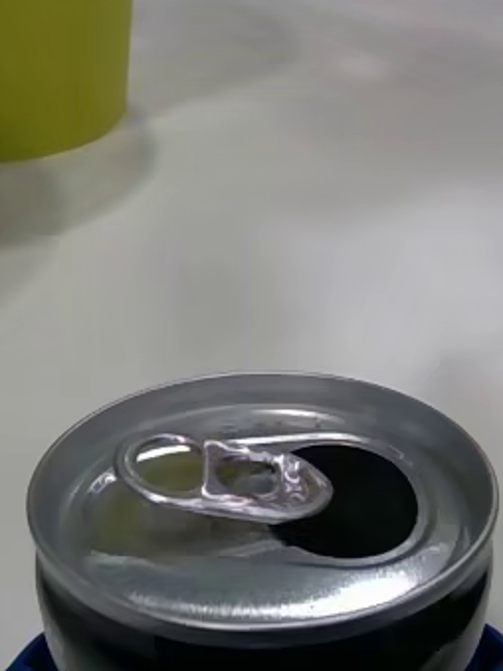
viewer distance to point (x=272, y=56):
58 cm
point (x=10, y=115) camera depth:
41 cm
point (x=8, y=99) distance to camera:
40 cm
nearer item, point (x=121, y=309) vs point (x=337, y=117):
point (x=121, y=309)
